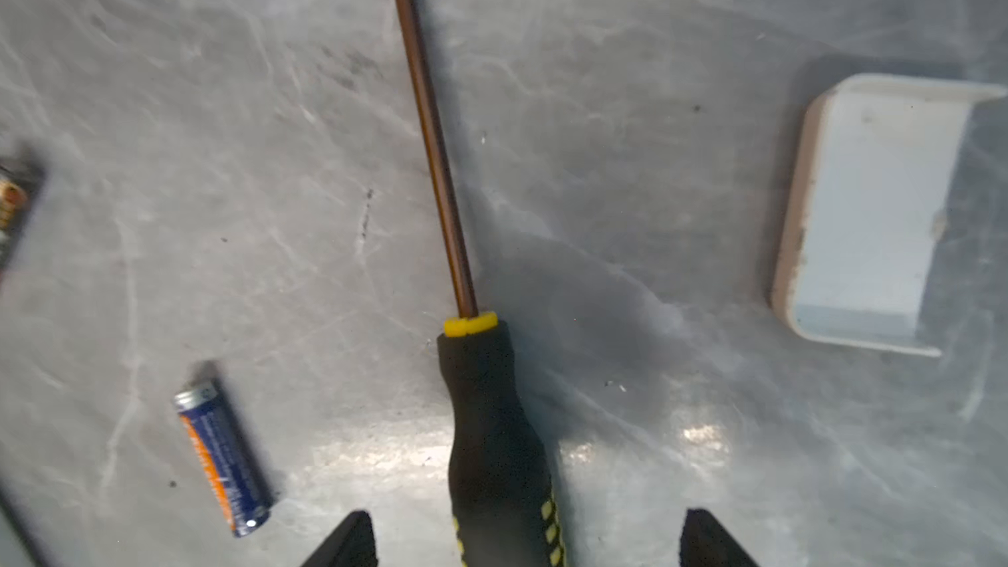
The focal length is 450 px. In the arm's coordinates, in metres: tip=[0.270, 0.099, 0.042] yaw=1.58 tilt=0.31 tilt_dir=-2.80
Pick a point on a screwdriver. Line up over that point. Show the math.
Screwdriver: at (512, 549)
Where the gripper would land: (527, 501)
Error right in the image ≈ -0.003 m
Error up in the image ≈ -0.011 m
Image right, in the arm's axes = (cos(yaw), sin(yaw)) = (cos(1.58), sin(1.58)) = (-0.009, 1.000)
Image up, in the arm's axes = (-sin(yaw), cos(yaw)) = (-1.000, -0.009)
Move = error right × image right + error up × image up = -0.003 × (-0.009, 1.000) + (-0.011) × (-1.000, -0.009) = (0.011, -0.003) m
Goal = tip + move = (0.270, 0.099) + (0.011, -0.003) = (0.281, 0.096) m
Length of the move = √(0.011² + (-0.003)²) = 0.011 m
Already lined up (within 0.02 m)? 0.011 < 0.02, so yes
